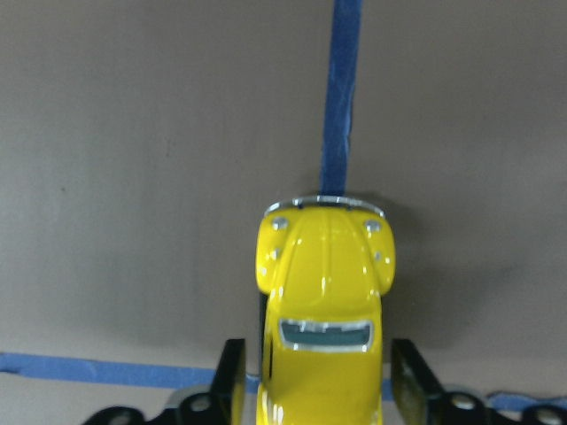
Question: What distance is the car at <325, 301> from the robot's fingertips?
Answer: Approximately 40 mm.

